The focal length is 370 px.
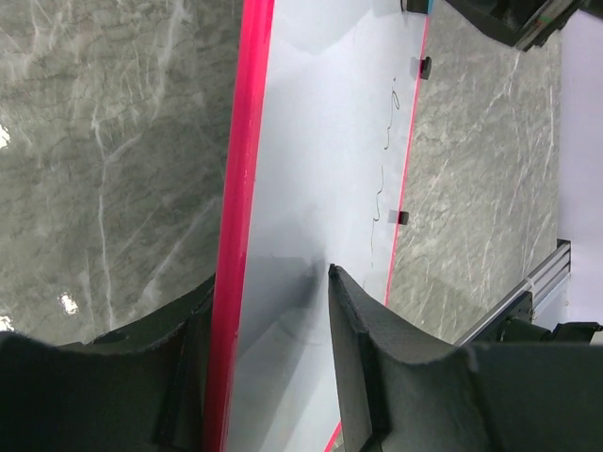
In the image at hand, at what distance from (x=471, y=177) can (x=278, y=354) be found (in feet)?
1.462

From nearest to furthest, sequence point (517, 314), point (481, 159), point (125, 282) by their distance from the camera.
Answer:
point (125, 282) < point (481, 159) < point (517, 314)

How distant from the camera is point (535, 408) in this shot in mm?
30

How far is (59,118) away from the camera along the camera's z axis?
214 mm

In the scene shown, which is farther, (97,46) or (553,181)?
(553,181)

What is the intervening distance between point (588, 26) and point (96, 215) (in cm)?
77.4

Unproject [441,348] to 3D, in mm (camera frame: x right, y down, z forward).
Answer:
(27, 23, 69)

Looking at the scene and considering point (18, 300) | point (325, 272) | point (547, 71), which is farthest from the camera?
point (547, 71)

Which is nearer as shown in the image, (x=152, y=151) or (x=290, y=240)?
(x=290, y=240)

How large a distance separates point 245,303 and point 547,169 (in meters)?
0.708

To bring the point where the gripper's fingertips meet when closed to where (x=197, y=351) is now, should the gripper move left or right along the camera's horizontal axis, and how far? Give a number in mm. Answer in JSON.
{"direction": "left", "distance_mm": 18}

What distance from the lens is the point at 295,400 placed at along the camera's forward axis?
15.0 cm

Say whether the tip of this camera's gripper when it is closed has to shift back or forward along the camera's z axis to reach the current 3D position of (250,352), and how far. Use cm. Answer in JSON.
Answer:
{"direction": "back", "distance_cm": 4.2}

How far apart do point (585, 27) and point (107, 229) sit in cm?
77.1

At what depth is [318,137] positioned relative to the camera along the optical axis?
0.416ft

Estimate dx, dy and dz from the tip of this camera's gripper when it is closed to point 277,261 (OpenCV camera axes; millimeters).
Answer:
(-1, -8, -36)

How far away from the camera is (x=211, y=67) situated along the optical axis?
26.2 cm

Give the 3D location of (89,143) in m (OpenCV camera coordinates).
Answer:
(-0.129, -0.052, 0.225)

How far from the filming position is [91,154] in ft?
0.743

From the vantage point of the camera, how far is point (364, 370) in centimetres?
6.3

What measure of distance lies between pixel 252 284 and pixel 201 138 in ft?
0.631

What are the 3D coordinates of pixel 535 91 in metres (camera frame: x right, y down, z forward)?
(0.363, -0.211, 0.563)

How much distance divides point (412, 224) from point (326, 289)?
0.960 feet

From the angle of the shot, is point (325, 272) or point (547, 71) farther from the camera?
point (547, 71)

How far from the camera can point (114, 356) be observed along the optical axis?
0.047 meters

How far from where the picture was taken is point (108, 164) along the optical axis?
0.764ft

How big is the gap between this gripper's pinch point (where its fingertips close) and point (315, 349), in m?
0.039
